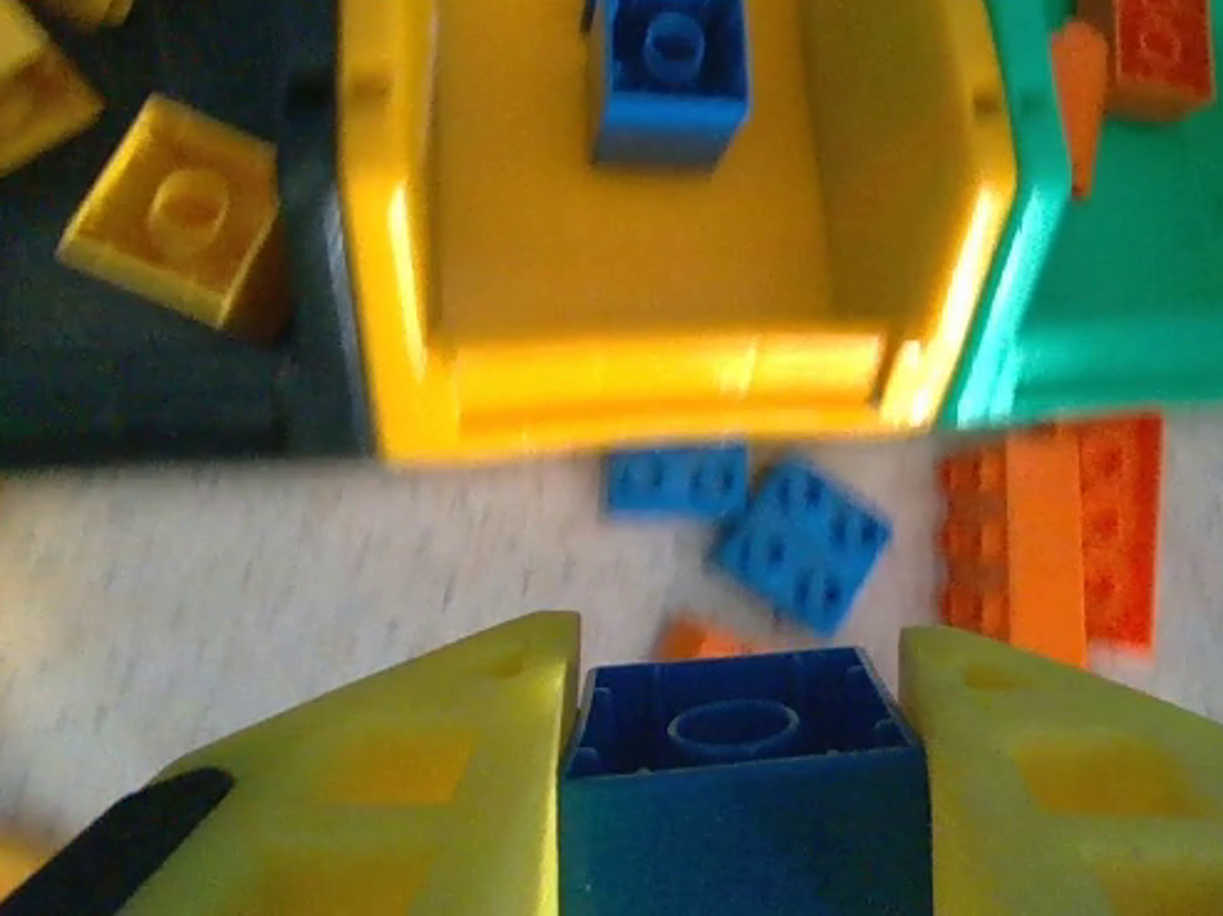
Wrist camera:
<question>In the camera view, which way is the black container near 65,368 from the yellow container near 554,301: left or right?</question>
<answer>Left</answer>
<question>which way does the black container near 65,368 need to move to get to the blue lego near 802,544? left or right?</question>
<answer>Right</answer>
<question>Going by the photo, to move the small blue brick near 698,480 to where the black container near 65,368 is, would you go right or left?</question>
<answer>Left</answer>
